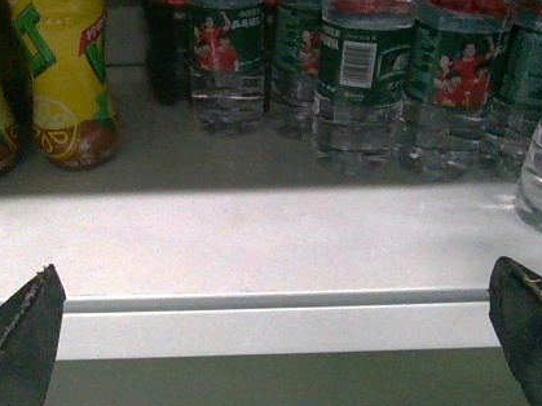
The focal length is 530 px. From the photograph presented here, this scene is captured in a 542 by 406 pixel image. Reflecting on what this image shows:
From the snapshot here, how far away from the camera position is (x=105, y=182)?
39.3 cm

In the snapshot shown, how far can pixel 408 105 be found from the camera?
0.394 metres

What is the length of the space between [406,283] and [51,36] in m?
0.276

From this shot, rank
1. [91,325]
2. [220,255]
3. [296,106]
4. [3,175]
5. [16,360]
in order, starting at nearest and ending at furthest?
[16,360] → [91,325] → [220,255] → [3,175] → [296,106]

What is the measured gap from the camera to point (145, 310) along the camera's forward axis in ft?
0.978

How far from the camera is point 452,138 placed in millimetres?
392

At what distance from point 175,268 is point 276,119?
0.200 metres

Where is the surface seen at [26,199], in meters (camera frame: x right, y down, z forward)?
(-0.177, -0.002, 0.367)

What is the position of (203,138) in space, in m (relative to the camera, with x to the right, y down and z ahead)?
(-0.060, -0.057, 0.461)

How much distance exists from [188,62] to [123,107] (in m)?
0.084

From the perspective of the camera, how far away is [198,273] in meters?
0.314

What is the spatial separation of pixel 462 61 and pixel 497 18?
33 mm

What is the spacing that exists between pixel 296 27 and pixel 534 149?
0.190m

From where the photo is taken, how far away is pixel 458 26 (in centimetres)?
34.6

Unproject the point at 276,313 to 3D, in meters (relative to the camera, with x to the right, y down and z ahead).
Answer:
(0.002, 0.061, 0.296)

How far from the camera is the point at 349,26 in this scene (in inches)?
13.87

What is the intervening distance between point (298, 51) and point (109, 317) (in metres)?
0.252

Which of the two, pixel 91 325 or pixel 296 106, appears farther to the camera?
pixel 296 106

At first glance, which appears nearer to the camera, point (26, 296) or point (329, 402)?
point (26, 296)

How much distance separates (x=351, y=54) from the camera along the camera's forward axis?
14.22 inches

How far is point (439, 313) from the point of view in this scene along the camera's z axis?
30.6cm

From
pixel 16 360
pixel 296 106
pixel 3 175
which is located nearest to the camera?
pixel 16 360

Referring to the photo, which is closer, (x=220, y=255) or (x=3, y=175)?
(x=220, y=255)
